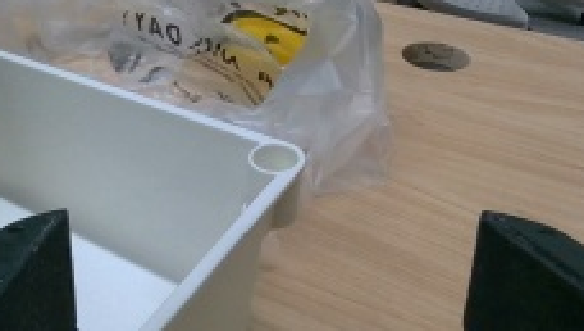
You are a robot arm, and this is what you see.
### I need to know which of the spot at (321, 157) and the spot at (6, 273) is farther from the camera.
My answer is the spot at (321, 157).

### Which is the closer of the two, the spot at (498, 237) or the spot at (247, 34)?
Should be the spot at (498, 237).

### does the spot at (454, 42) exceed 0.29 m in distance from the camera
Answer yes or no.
Yes

